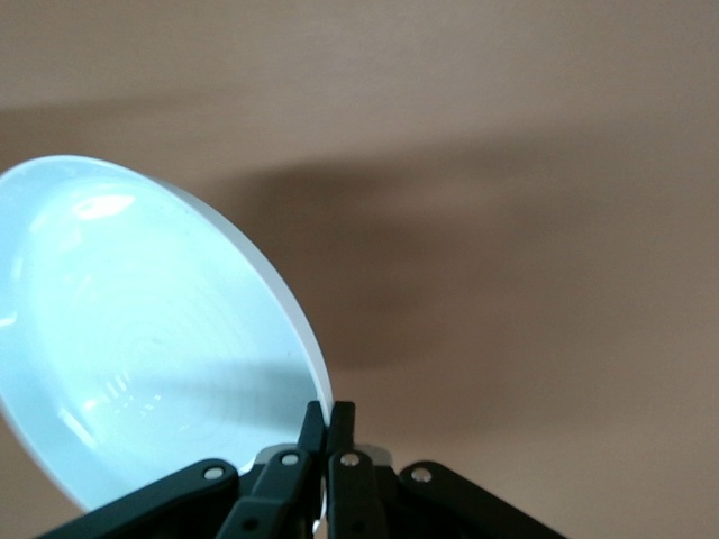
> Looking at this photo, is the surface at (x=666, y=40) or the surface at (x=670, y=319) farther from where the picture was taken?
surface at (x=670, y=319)
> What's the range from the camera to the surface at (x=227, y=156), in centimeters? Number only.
36.2
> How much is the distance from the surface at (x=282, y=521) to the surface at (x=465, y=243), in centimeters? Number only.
31.1
